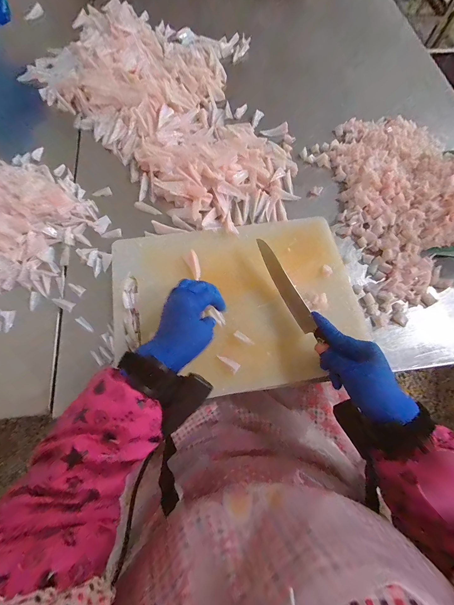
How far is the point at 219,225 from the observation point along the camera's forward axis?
0.441 m

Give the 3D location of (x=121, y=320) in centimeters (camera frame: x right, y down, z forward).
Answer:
(-16.0, 2.8, 38.0)

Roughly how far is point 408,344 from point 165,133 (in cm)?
58.0

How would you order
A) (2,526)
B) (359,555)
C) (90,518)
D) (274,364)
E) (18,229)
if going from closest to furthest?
(359,555) → (2,526) → (90,518) → (274,364) → (18,229)

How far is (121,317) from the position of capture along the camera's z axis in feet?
1.252

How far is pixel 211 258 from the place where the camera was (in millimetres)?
421

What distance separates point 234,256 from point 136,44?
0.588 meters

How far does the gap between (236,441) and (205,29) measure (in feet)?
4.207

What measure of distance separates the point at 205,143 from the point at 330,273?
35.2cm

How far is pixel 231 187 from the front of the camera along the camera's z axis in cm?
45.9

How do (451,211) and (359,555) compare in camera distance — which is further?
(451,211)

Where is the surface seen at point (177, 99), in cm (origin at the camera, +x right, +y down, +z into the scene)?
(-10.5, -43.0, 53.3)

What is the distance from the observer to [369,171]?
0.485m

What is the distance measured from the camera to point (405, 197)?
0.457 m

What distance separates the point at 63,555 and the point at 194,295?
260mm

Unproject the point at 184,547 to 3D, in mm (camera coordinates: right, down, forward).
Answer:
(-33, 188, 192)

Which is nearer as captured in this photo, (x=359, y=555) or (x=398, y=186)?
(x=359, y=555)

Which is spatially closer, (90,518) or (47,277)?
(90,518)

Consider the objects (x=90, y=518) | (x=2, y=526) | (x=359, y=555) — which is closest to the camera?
(x=359, y=555)

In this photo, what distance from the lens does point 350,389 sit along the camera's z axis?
0.311 meters

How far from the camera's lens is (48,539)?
19.0 cm

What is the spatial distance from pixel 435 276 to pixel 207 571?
1.664ft

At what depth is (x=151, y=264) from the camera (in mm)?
415
